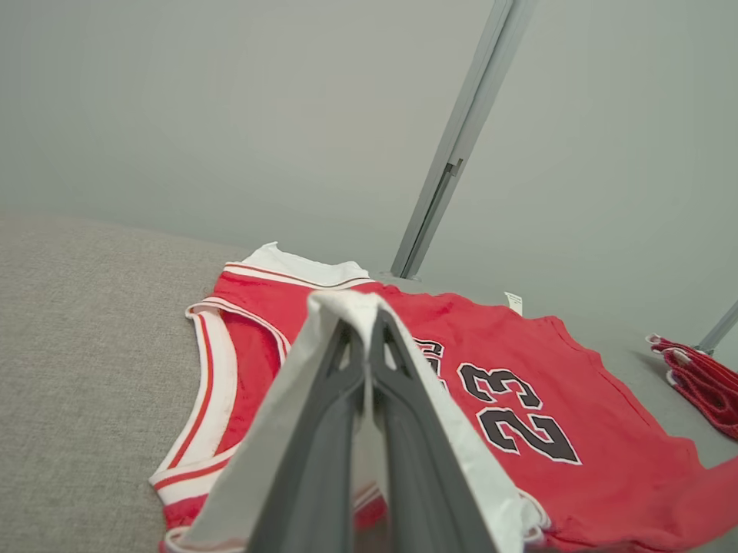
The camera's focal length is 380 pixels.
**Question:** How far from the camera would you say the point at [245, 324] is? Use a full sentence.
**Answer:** Seen from the camera, the point at [245, 324] lies at a depth of 30.3 cm.

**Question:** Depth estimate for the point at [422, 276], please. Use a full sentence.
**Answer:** The camera's distance to the point at [422, 276] comes out to 85.8 cm.

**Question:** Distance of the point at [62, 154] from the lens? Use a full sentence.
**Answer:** From the lens, the point at [62, 154] is about 61.0 cm away.

